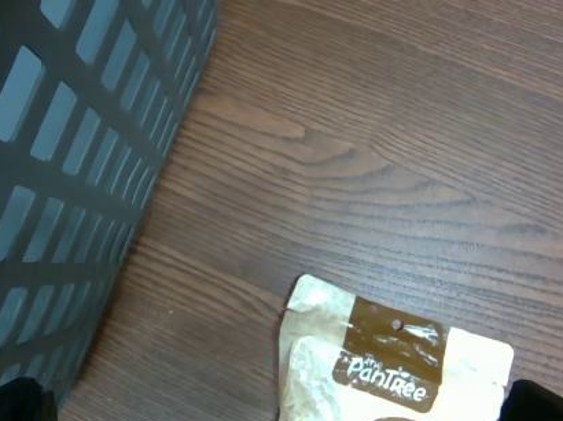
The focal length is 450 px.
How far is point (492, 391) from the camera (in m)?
0.303
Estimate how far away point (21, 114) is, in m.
0.135
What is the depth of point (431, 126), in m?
0.330
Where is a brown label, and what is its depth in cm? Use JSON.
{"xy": [390, 362], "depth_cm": 30.2}
